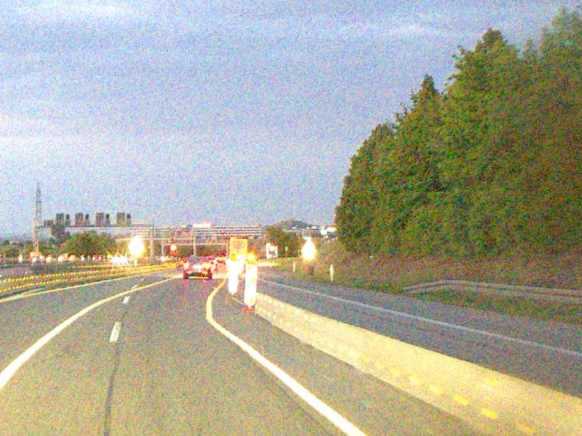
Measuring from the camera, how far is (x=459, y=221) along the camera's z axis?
215 feet

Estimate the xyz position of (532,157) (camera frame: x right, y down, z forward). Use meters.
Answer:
(10.38, -2.53, 59.46)

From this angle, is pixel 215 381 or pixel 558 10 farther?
pixel 558 10

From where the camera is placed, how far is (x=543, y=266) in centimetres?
5335

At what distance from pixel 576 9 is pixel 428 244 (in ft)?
59.6

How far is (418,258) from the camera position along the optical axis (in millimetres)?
79298

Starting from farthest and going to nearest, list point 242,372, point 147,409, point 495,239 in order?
point 495,239 > point 242,372 > point 147,409

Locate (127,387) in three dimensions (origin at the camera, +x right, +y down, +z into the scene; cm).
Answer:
(-185, 184, 1501)

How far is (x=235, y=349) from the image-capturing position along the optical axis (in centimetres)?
2170

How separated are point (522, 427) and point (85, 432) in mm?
3609

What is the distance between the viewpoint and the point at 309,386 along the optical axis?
51.0 ft

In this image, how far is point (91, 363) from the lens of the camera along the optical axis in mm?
18123

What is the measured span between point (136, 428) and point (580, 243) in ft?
139

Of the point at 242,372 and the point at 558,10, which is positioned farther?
the point at 558,10

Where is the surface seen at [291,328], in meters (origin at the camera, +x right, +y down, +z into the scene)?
(0.01, 2.07, 26.30)

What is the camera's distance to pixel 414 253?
80.8 meters

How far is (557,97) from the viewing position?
2454 inches

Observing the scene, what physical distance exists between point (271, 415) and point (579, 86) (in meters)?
44.5

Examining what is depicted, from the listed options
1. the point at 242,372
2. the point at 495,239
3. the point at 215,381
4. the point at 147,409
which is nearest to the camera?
the point at 147,409

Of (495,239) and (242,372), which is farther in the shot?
(495,239)

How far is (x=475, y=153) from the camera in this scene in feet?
213

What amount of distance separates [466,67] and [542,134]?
8.99 meters

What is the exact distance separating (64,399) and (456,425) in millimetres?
4090
